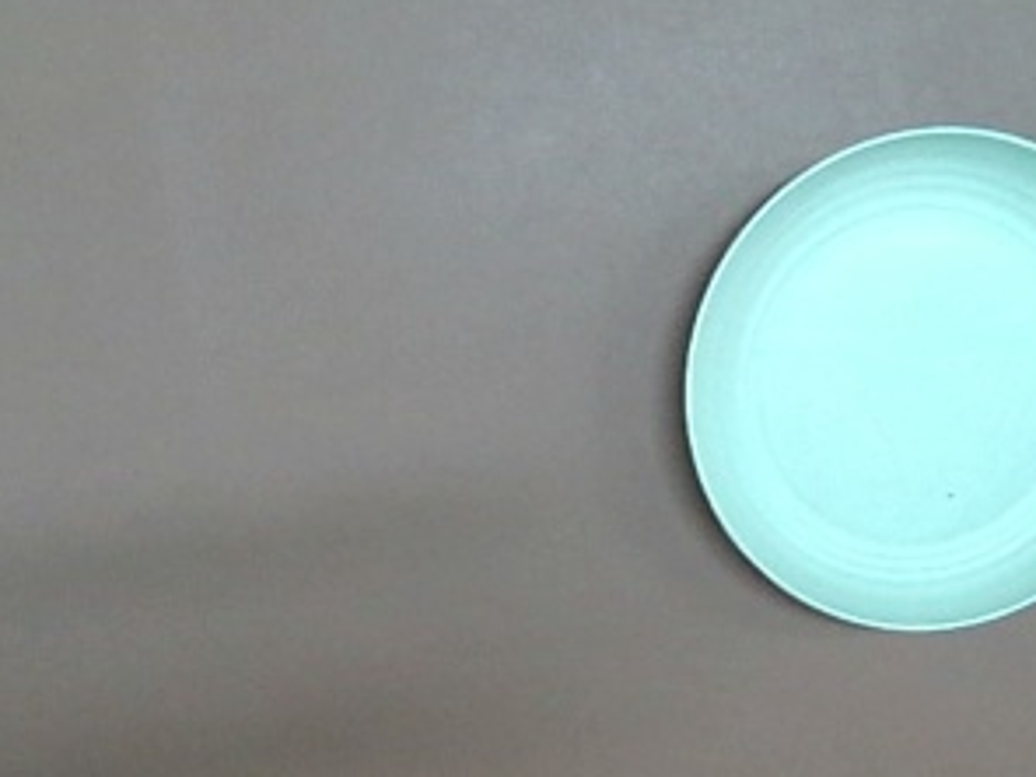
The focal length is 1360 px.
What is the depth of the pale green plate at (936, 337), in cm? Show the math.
Real size ≈ 22.5 cm
Edge pixels: (934, 131), (934, 628)
Apparent size = 628 - 131 = 497 px
Distance from the camera = focal length × real size / apparent size = 1360 × 22.5 / 497 = 61.6 cm
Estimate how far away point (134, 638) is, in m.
0.65
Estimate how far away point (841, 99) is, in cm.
59.6
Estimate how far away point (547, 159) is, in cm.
60.0
